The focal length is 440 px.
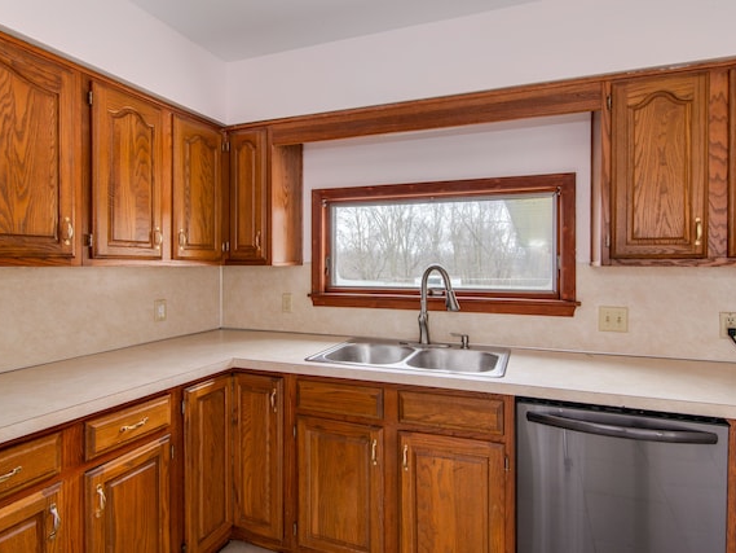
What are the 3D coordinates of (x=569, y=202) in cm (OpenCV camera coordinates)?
(97, -35, 210)

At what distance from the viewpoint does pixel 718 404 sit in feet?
4.45

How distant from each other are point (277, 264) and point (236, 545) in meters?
1.38

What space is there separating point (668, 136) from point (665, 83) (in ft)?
0.68

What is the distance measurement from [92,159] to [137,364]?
849 mm

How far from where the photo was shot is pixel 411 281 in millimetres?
2482

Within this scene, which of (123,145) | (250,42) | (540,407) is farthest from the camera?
(250,42)

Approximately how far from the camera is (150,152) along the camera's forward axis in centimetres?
200

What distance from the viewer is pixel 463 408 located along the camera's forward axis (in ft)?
5.49

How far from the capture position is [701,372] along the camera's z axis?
173 cm

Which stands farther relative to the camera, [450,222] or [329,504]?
[450,222]

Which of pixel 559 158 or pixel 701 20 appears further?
pixel 559 158

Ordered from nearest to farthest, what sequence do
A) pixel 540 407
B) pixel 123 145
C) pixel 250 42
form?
pixel 540 407 → pixel 123 145 → pixel 250 42

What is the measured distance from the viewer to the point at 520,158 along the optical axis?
218 cm

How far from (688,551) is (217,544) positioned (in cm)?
184

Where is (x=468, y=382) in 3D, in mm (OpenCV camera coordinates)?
(379, 397, 1643)

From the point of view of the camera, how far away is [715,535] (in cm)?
137

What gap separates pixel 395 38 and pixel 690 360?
79.1 inches

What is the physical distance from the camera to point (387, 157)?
2457 mm

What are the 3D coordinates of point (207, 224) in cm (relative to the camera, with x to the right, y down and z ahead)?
(-84, -27, 233)

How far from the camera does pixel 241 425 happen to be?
6.66 ft

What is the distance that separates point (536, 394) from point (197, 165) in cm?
191

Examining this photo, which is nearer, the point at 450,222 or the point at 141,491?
the point at 141,491
